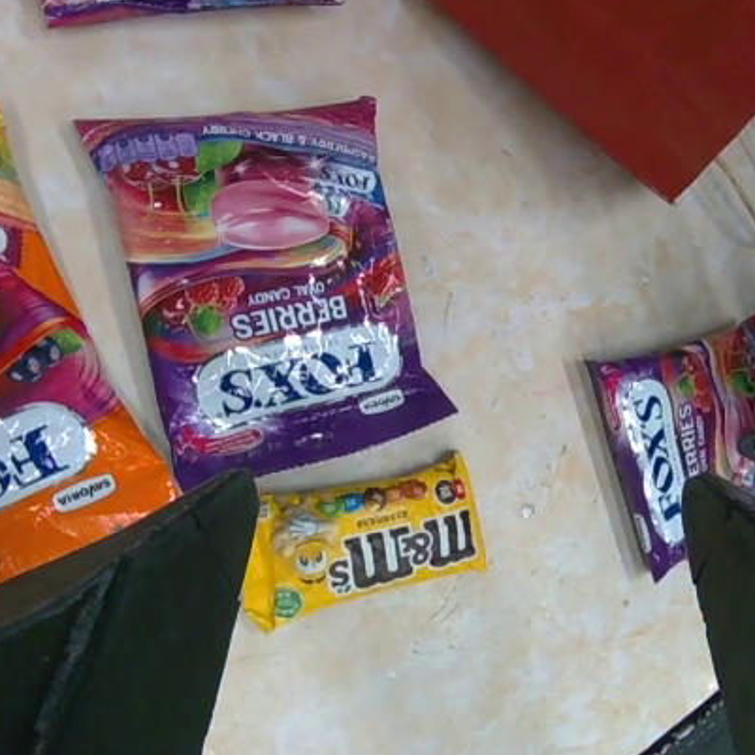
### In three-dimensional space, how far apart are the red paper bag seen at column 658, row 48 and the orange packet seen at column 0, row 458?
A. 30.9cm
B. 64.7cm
A

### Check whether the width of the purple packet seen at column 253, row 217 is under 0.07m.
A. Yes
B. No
B

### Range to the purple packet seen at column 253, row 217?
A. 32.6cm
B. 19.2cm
A

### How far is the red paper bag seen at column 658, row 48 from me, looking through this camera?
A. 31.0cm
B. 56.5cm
A

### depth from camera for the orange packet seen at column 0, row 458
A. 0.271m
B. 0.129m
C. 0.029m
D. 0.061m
A

